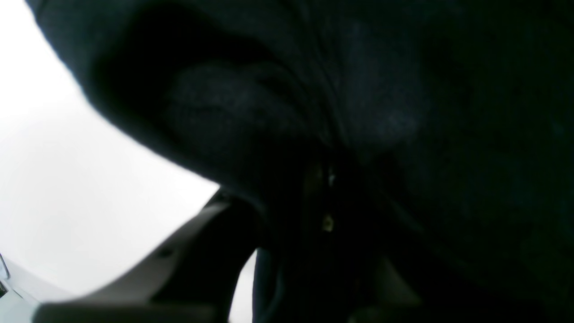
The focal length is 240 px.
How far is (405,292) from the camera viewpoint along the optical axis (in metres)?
0.049

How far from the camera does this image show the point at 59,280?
1.018 ft

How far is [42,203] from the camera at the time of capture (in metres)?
0.206

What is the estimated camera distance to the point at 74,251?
0.235 m

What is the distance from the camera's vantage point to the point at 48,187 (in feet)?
0.609

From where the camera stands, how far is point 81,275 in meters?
0.264

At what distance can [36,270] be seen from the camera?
0.326 metres

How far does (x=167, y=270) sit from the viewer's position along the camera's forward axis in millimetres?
53

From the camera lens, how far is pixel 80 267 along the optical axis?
252 millimetres
